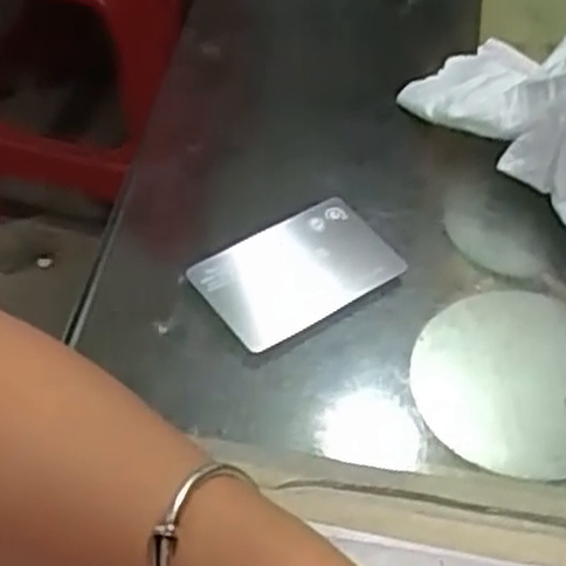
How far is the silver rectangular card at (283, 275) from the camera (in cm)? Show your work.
Endpoints: (217, 315), (375, 232)
Real span ≈ 7.7 cm
Apparent span = √((375 - 217)² + (315 - 232)²) = 178 px
Focal length ≈ 890 px
Depth = focal length × real span / apparent span = 890 × 7.7 / 178 = 38.5 cm
